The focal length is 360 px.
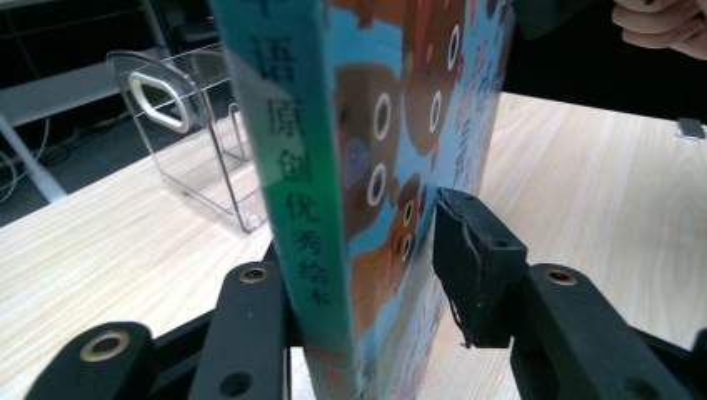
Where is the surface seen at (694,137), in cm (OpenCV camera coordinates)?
(39.3, -7.2, 41.4)

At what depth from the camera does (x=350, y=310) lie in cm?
6.4

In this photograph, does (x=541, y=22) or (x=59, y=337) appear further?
(x=59, y=337)

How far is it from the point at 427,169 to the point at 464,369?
17.8cm

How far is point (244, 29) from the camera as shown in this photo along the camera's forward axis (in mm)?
41

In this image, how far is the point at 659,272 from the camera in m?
0.270

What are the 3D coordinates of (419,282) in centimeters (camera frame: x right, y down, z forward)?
(2.2, 2.8, 12.2)

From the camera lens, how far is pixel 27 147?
1554 millimetres

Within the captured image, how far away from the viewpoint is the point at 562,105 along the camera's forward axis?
497 millimetres

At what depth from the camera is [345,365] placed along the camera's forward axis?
7.2 centimetres

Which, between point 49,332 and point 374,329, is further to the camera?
point 49,332

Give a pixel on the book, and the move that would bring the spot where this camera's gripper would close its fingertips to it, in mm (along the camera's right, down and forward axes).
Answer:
(334, 167), offset (-12, -12, -65)

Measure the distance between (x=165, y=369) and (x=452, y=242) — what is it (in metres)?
0.067

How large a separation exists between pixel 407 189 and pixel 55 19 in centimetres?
203.1

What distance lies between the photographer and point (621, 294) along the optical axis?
257 mm

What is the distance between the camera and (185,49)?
6.763 ft

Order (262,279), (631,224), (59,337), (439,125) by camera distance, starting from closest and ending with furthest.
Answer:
1. (262,279)
2. (439,125)
3. (59,337)
4. (631,224)

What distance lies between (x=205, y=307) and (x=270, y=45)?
0.874ft
